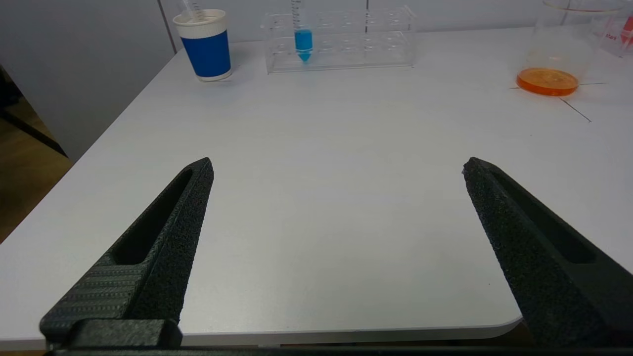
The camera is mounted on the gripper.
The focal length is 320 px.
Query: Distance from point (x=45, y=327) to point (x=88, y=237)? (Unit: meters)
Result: Estimated: 0.269 m.
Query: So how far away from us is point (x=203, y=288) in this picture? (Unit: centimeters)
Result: Around 23.7 cm.
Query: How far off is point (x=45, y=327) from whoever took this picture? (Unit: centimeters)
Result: The camera is 6.1 cm from point (x=45, y=327).
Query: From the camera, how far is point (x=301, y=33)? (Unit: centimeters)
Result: I'd estimate 50.3 cm.
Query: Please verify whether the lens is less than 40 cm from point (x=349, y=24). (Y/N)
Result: N.
